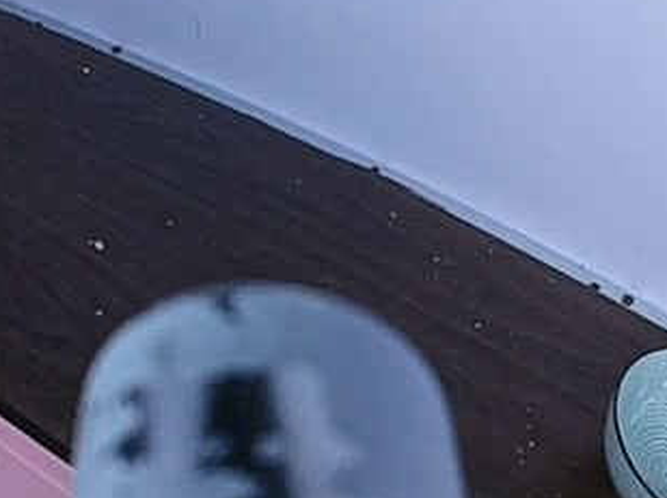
Question: What's the depth to the spot at pixel column 655, row 421? Answer in inches.
Answer: 14.0 inches

Question: Note to self: check how much farther the spot at pixel column 93, row 5 is from the camera than the spot at pixel column 506, row 117. Answer in inches.
Answer: 5.7 inches

Question: Quick one: the spot at pixel column 510, row 113 or the spot at pixel column 156, row 289, which is farther out from the camera?
Answer: the spot at pixel column 510, row 113

